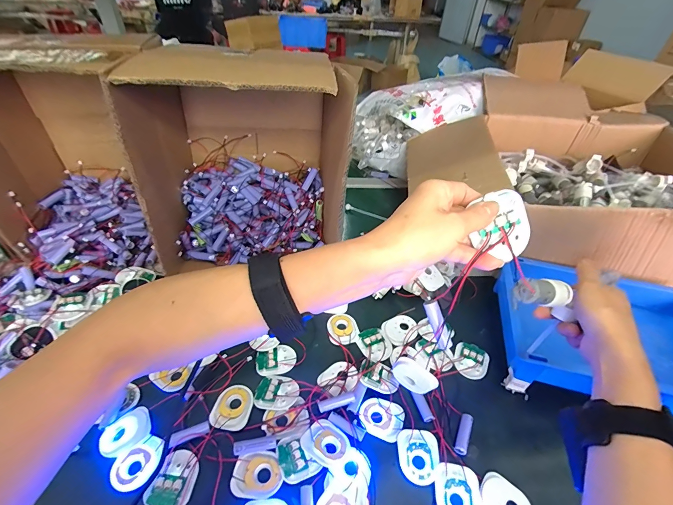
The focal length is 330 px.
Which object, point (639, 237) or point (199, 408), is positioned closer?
point (199, 408)

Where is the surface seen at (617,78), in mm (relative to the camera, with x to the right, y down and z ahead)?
(1168, -722, 1361)

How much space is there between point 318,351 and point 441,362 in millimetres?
189

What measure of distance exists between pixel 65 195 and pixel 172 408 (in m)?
0.564

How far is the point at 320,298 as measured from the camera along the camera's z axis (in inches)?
9.24

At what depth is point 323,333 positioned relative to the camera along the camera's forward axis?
0.537 meters

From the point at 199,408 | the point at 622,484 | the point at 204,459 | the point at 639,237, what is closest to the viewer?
the point at 622,484

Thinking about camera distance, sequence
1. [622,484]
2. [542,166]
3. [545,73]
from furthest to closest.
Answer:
[545,73], [542,166], [622,484]

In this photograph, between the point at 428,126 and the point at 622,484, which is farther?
the point at 428,126

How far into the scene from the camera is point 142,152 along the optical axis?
0.485 meters

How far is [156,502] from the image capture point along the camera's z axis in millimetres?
361

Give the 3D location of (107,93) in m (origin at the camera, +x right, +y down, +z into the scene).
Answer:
(-0.271, -0.188, 0.388)

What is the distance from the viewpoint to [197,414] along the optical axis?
43.0 centimetres

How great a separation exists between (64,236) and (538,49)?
177.4 cm

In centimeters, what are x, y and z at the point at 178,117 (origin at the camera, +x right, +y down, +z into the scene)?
(-29.9, -25.5, 62.0)

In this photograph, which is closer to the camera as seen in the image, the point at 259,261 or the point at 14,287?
the point at 259,261

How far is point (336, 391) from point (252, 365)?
133mm

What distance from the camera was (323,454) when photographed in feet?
1.260

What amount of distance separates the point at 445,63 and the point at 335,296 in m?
2.607

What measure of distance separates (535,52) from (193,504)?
71.55 inches

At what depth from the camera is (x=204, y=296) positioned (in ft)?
0.735

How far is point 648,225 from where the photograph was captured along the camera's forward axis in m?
0.528

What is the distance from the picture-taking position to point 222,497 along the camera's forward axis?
36.3cm
